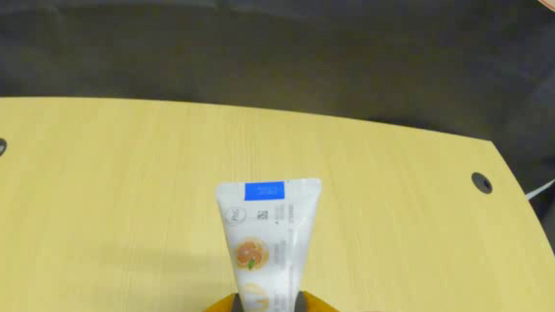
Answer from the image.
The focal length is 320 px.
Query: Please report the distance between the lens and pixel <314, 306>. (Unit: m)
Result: 0.125m.
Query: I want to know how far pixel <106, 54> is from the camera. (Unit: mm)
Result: 501mm.
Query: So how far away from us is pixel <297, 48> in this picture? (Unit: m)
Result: 0.508m.
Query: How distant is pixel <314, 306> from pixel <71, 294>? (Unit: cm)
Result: 28.2cm.
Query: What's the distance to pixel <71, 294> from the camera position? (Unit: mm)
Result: 244mm.
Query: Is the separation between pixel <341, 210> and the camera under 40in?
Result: Yep.
